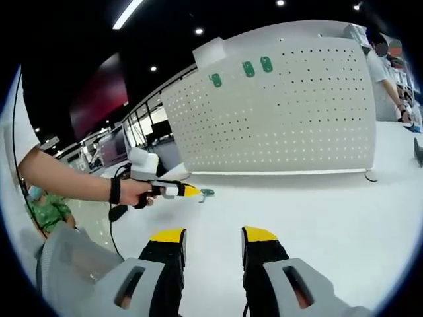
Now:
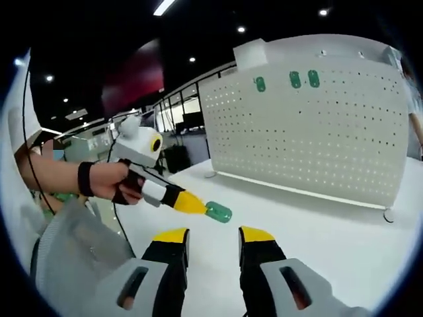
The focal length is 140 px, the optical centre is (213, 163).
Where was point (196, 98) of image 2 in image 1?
[162, 107]
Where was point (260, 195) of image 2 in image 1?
[235, 185]
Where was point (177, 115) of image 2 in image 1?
[146, 127]
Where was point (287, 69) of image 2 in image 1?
[239, 61]
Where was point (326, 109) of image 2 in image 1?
[283, 90]
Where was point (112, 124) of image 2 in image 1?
[85, 147]
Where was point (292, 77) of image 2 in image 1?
[245, 67]
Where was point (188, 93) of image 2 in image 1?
[153, 103]
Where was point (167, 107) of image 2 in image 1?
[135, 120]
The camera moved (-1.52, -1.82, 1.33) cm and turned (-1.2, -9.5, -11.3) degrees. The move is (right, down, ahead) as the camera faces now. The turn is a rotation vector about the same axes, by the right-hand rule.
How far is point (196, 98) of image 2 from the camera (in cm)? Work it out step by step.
In image 1: (162, 107)
Lens distortion: too large to triangulate
Depth by eye ≈ 464.6 cm
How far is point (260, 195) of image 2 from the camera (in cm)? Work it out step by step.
In image 1: (235, 185)
Lens distortion: small
Corrected for the turn = (235, 185) rotated by (1.2, 9.5, 11.3) degrees = (255, 189)
Shift in y = 189 − 195 = -6 px, too small to triangulate
Depth by eye ≈ 39.0 cm
